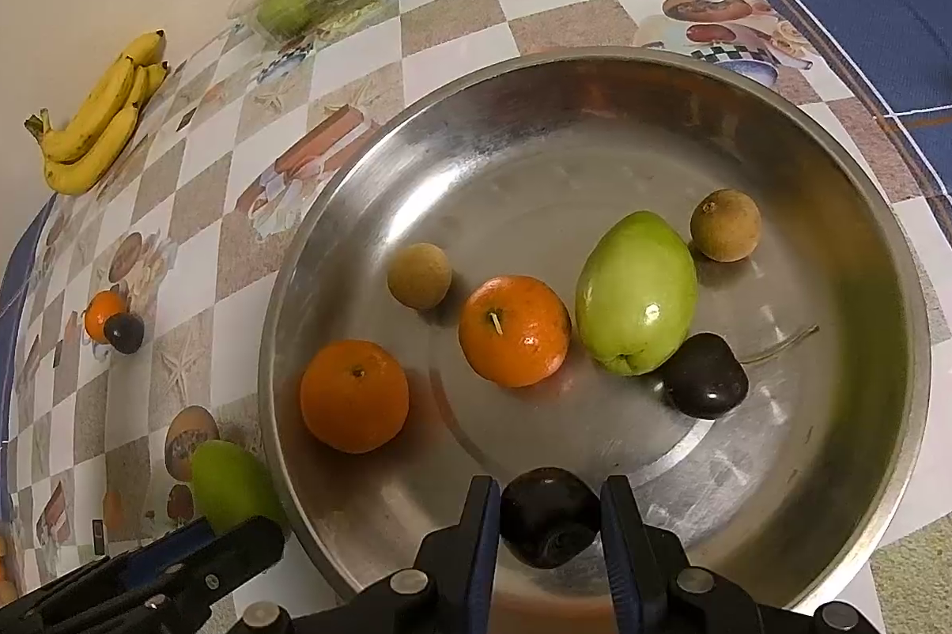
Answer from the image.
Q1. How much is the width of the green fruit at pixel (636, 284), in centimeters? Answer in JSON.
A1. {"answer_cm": 4.4}

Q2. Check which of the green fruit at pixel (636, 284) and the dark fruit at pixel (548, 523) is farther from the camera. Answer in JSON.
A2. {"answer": "green fruit"}

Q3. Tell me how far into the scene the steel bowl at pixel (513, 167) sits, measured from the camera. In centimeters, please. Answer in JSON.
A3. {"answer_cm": 19.6}

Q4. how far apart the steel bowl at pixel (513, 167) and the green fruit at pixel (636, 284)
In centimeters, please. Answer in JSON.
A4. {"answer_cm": 9.5}

